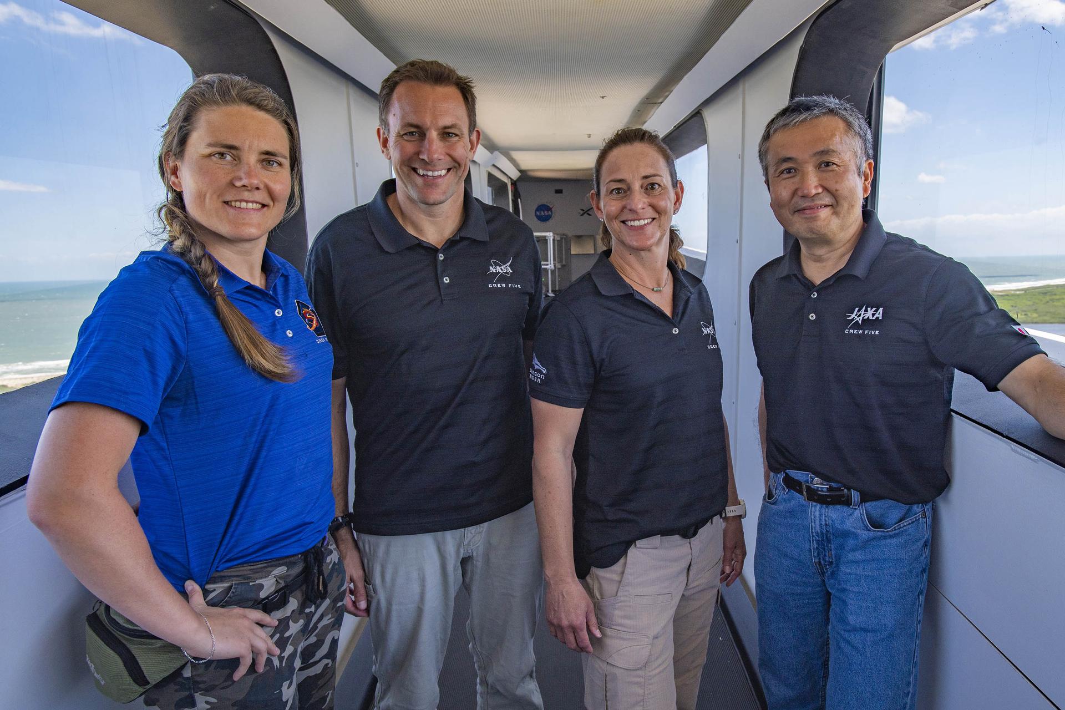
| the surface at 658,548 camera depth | 4.9 ft |
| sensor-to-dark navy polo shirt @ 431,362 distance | 5.0 ft |
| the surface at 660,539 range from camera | 4.9 ft |
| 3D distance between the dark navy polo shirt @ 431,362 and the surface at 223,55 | 3.6 ft |
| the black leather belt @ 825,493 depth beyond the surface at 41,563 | 1.0 ft |
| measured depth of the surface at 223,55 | 6.5 ft |
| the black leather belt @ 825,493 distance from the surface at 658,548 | 1.1 ft |
